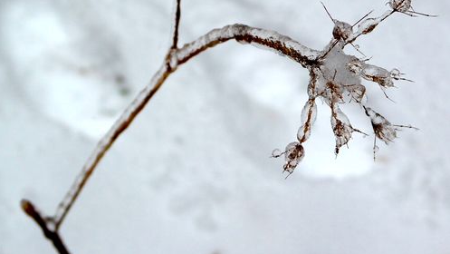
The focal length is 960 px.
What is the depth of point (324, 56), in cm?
20.8
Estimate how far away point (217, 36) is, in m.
0.229
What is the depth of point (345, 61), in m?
0.209
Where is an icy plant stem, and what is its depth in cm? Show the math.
Position in the image: (165, 73)
Opposite edges: (52, 218), (270, 31)
Apparent size = √((270 - 52)² + (218 - 31)²) = 287 px
True size ≈ 7.2 cm
Distance = focal length · true size / apparent size = 960 · 7.2 / 287 = 24.1 cm
